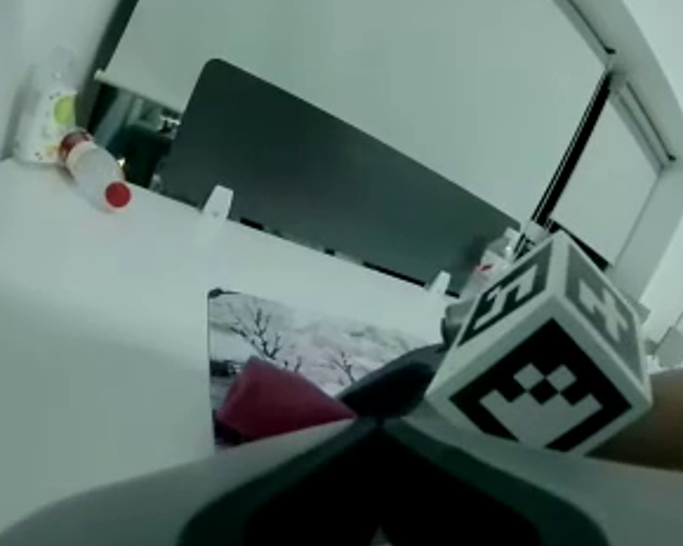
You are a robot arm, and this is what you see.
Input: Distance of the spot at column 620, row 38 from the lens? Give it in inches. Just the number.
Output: 33.7
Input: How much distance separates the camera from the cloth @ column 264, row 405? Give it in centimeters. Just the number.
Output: 21.4
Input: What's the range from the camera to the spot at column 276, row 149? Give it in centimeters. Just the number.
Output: 60.3
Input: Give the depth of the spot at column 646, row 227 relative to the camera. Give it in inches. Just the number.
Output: 55.9
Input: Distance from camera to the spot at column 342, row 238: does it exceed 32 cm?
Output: yes
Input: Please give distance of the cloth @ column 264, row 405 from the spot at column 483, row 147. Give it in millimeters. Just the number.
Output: 968
